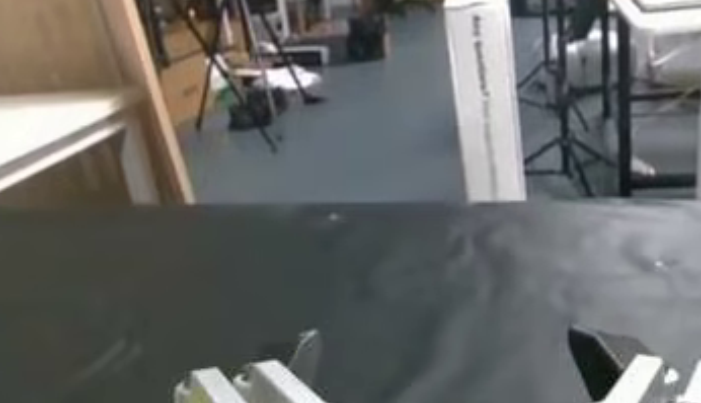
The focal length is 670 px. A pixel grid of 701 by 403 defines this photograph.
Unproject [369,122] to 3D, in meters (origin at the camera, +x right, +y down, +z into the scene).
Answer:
(0.113, -0.438, 3.698)

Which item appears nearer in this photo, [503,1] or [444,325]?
[444,325]

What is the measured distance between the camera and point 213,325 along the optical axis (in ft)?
1.602

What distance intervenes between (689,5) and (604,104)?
189.4 centimetres

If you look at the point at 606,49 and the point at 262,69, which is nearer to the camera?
the point at 606,49

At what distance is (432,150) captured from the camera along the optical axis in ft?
10.267

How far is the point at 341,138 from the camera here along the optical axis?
11.524ft

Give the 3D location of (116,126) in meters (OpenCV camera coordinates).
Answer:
(-0.450, -0.146, 1.339)

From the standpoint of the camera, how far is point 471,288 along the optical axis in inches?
18.63

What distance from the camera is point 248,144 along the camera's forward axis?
12.118ft

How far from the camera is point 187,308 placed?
0.516 m

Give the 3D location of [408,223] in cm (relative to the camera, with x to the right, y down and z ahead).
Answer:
(5.2, 1.9, 58.4)

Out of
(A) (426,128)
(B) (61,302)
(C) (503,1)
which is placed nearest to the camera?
(B) (61,302)

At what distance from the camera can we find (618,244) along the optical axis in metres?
0.490

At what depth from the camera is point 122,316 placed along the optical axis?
0.520 metres

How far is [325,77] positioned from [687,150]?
111.42 inches

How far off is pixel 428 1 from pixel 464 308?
6.373m

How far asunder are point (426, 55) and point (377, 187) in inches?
96.27

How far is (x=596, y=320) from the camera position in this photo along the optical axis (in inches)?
16.23

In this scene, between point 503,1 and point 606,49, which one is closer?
point 503,1

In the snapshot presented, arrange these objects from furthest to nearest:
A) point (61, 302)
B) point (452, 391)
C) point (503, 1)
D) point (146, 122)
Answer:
point (146, 122), point (503, 1), point (61, 302), point (452, 391)

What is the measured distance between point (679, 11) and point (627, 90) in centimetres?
79.5

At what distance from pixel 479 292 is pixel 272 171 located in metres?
2.805
